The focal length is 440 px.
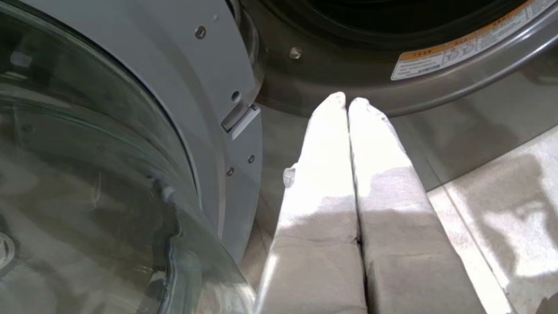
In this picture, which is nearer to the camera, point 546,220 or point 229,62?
point 229,62

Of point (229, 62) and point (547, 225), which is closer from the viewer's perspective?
point (229, 62)

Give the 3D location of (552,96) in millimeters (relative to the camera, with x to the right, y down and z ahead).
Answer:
(418, -92, 636)

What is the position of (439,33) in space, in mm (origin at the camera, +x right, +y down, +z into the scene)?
(181, -139, 474)

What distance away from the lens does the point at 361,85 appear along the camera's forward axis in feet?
1.60

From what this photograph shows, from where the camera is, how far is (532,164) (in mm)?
737

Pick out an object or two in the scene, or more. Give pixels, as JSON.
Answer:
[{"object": "open door", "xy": [10, 163]}]

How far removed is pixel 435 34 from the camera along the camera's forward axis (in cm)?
47.5

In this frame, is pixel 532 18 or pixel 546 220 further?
pixel 546 220

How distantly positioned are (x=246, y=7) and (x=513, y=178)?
0.59 meters

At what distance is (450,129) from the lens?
1.959 feet

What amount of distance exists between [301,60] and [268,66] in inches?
1.53

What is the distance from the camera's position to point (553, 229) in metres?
0.68

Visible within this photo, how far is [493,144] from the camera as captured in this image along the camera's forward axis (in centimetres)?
69.8

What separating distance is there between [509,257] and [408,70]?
388 millimetres

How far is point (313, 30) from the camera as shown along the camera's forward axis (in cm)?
40.9

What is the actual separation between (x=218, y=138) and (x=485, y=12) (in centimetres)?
35.4

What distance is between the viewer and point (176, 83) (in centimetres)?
25.6
